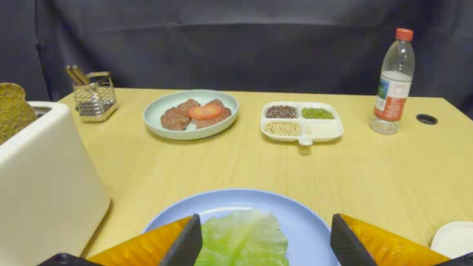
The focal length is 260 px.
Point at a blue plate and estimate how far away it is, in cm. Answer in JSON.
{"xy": [305, 229], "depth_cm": 25.5}
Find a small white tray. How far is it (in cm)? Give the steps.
Pixel: (320, 129)
Opposite edges: (261, 123), (341, 123)
Span in pixels = 341 - 261 = 80 px
Actual span ≈ 16.3 cm
Distance from the camera = focal length × actual span / span in pixels = 260 × 16.3 / 80 = 53.0 cm
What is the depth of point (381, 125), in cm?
50.8
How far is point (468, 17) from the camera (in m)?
0.704
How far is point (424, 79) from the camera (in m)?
0.833
